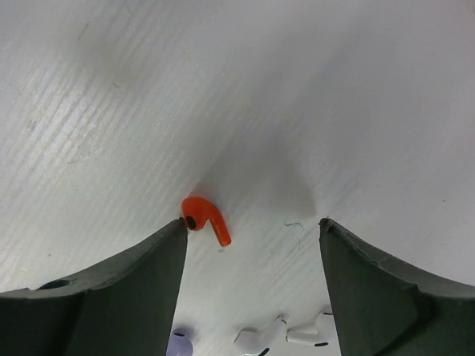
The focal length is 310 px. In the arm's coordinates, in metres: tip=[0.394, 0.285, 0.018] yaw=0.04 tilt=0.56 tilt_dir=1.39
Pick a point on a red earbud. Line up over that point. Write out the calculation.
Red earbud: pixel (198, 210)
Spot straight below the gripper: (251, 219)
Gap right in the picture ~ -0.025 m
Gap up in the picture ~ 0.008 m
Picture right, in the arm's axes = (cos(yaw), sin(yaw)) = (cos(0.04), sin(0.04)) = (0.999, 0.040)
Picture up, in the arm's axes = (-sin(yaw), cos(yaw)) = (-0.040, 0.999)
Move = gap right * picture right + gap up * picture up = -0.025 * (0.999, 0.040) + 0.008 * (-0.040, 0.999) = (-0.025, 0.007) m
New position = tip + move = (0.394, 0.285) + (-0.025, 0.007) = (0.369, 0.292) m
Length of the move = sqrt((-0.025)**2 + 0.007**2) = 0.026 m
Already lined up (within 0.02 m)? 0.026 >= 0.02, so no
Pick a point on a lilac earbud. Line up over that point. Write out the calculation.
Lilac earbud: pixel (179, 352)
Spot straight below the gripper: (251, 219)
Gap right in the picture ~ -0.041 m
Gap up in the picture ~ -0.073 m
Picture right, in the arm's axes = (cos(yaw), sin(yaw)) = (cos(0.04), sin(0.04)) = (0.999, 0.040)
Picture up, in the arm's axes = (-sin(yaw), cos(yaw)) = (-0.040, 0.999)
Move = gap right * picture right + gap up * picture up = -0.041 * (0.999, 0.040) + (-0.073) * (-0.040, 0.999) = (-0.038, -0.075) m
New position = tip + move = (0.394, 0.285) + (-0.038, -0.075) = (0.356, 0.210) m
Length of the move = sqrt((-0.038)**2 + (-0.075)**2) = 0.084 m
Already lined up (within 0.02 m)? 0.084 >= 0.02, so no
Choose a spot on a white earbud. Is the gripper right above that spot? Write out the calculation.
White earbud: pixel (252, 345)
Spot straight below the gripper: (251, 219)
Gap right in the picture ~ 0.000 m
Gap up in the picture ~ -0.075 m
Picture right, in the arm's axes = (cos(yaw), sin(yaw)) = (cos(0.04), sin(0.04)) = (0.999, 0.040)
Picture up, in the arm's axes = (-sin(yaw), cos(yaw)) = (-0.040, 0.999)
Move = gap right * picture right + gap up * picture up = 0.000 * (0.999, 0.040) + (-0.075) * (-0.040, 0.999) = (0.003, -0.075) m
New position = tip + move = (0.394, 0.285) + (0.003, -0.075) = (0.397, 0.210) m
Length of the move = sqrt(0.003**2 + (-0.075)**2) = 0.075 m
Lined up (within 0.02 m)? 0.075 >= 0.02, so no
